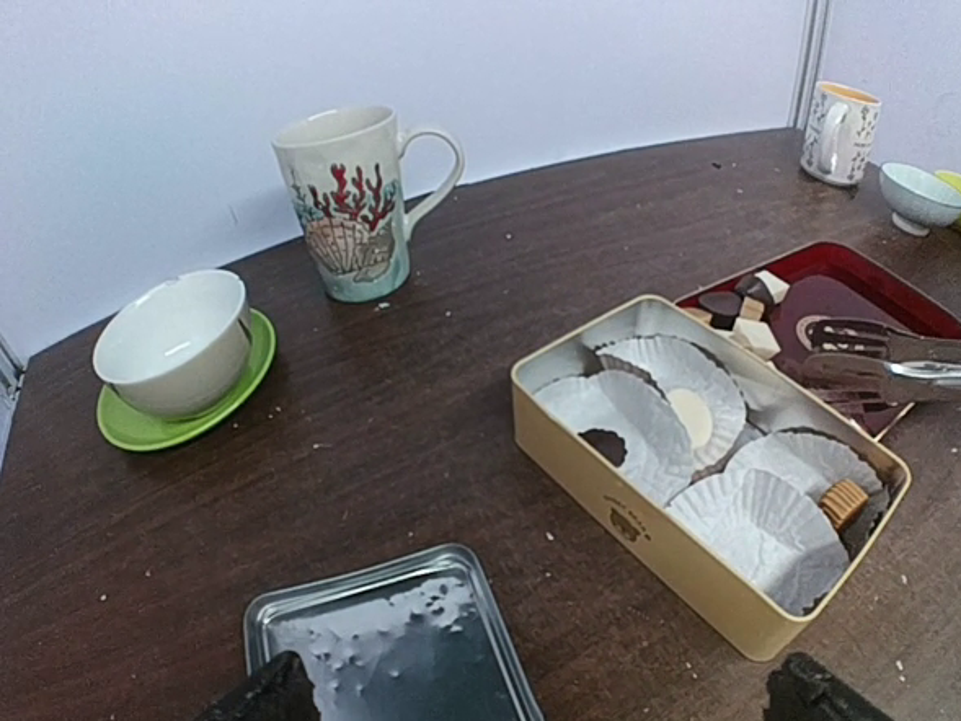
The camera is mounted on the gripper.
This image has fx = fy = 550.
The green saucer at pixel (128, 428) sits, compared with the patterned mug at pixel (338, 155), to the left in the photo.
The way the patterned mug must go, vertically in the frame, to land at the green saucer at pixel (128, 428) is down.
